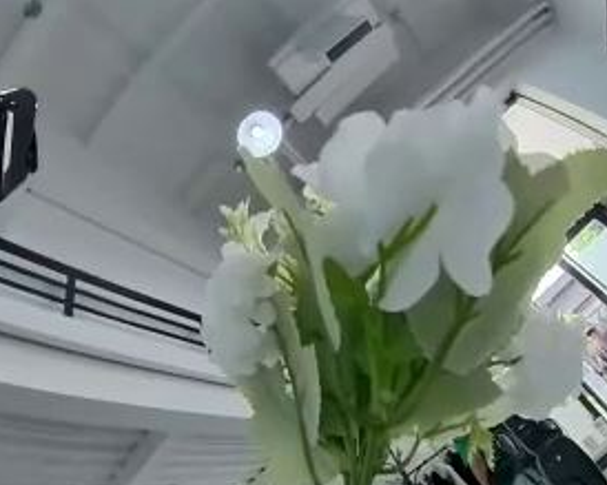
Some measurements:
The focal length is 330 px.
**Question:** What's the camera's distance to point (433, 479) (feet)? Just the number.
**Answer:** 7.0

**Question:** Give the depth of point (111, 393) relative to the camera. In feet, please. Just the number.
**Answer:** 5.4

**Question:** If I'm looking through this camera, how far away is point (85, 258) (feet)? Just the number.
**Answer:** 10.4

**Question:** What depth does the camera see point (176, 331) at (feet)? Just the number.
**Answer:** 9.6

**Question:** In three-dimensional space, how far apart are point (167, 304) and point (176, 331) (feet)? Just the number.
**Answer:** 1.0

